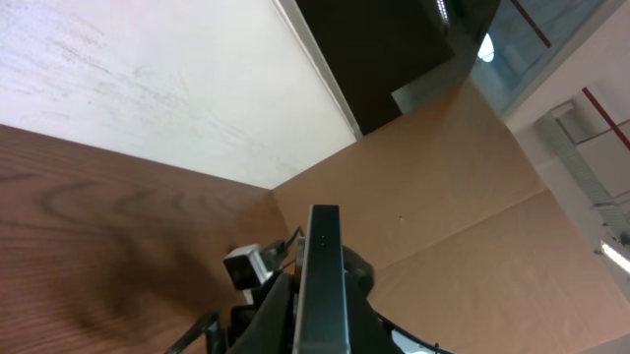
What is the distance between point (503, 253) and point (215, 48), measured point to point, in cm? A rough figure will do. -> approximately 88 centimeters
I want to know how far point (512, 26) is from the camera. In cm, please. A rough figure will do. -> approximately 298 centimeters
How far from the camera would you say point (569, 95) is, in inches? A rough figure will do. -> approximately 103 inches
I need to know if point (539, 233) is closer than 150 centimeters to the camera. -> yes
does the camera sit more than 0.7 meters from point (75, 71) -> no
